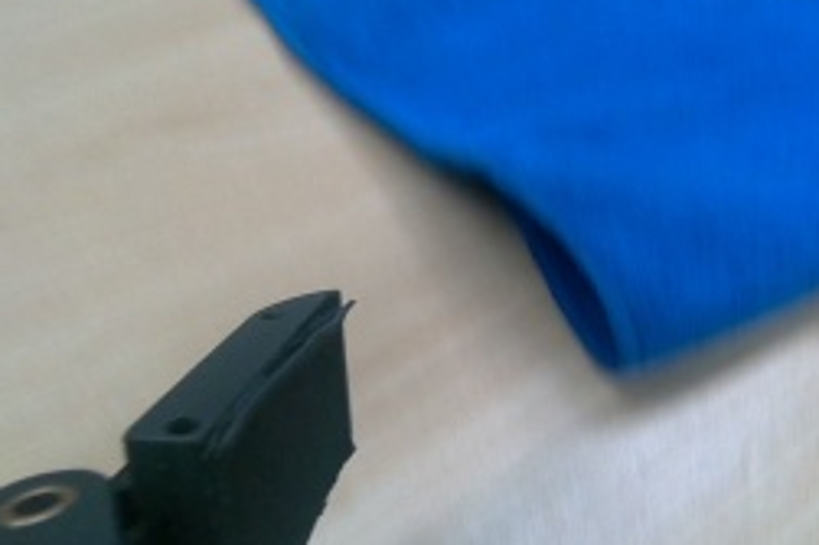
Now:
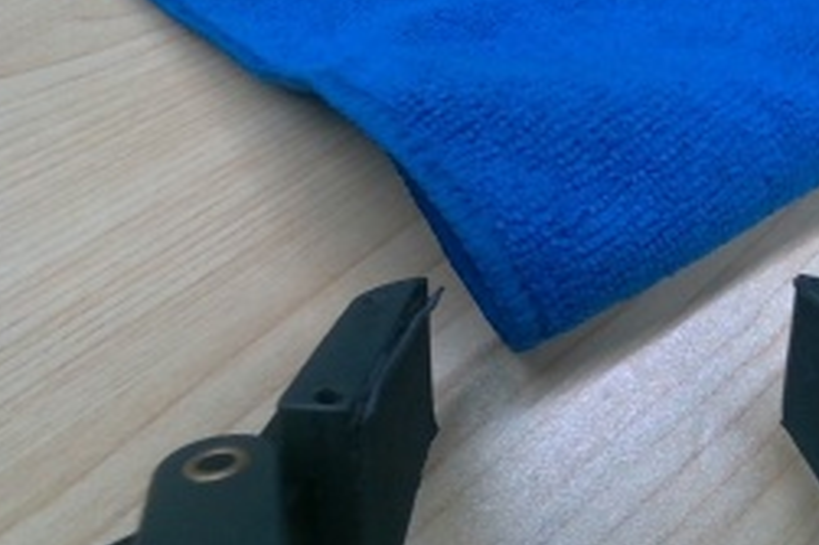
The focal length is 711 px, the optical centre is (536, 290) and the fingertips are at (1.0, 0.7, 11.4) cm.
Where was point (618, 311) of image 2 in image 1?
[695, 354]
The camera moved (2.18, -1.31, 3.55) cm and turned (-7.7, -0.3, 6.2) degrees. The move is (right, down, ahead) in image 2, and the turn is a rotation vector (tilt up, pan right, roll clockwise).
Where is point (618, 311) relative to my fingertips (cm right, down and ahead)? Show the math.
In image 1: (695, 354)
Lens distortion: small
Without the rotation = (695, 354) rotated by (7.7, 0.3, -6.2) degrees = (699, 241)
Parallax in x = 699 - 618 = 81 px
Pixels from centre = 699 - 536 = 163 px
Depth = (focal length × move right - pixels from centre × move ahead) / parallax = (711 × 2.18 - 163 × 3.55) / 81 = (1549.98 - 578.65) / 81 = 971.33 / 81 = 12.0 cm
Right of the camera = (x - centre x) × depth / focal length = (618 - 536) × 12.0 / 711 = 1.4 cm
Down from the camera = (y - centre y) × depth / focal length = (311 - 290) × 12.0 / 711 = 0.4 cm
Offset = (right, down, depth) - fingertips = (1.4, 0.4, 12.0) - (1.0, 0.7, 11.4) = (0.4, -0.3, 0.6) cm
Is that point where the fingertips would close? maybe
